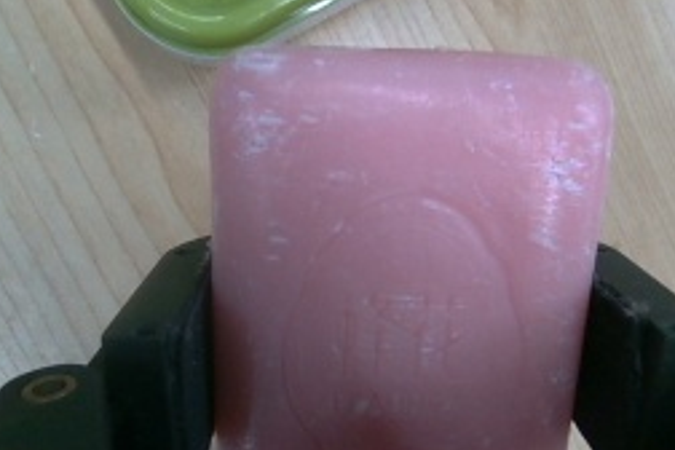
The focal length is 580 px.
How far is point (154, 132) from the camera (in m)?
0.16
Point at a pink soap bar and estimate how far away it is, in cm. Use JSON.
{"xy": [411, 162], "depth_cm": 6.9}
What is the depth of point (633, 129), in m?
0.18
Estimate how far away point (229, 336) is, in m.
0.08
